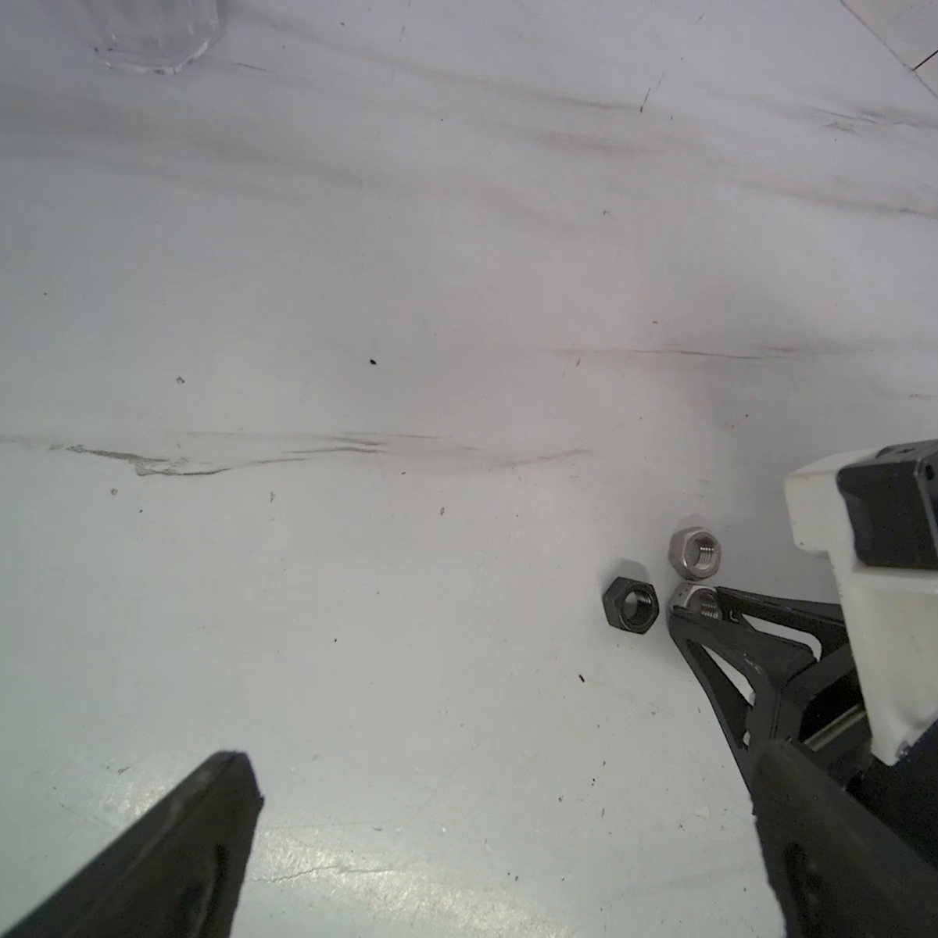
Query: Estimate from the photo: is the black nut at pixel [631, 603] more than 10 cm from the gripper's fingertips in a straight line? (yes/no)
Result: yes
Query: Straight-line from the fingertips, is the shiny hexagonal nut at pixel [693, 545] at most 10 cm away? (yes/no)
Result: no
